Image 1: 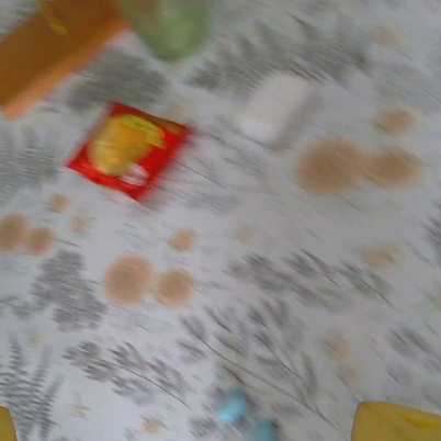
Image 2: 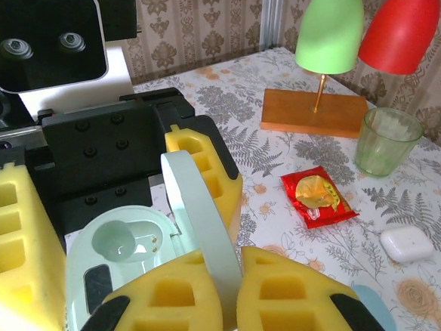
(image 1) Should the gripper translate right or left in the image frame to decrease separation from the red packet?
left
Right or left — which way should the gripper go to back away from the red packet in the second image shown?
left
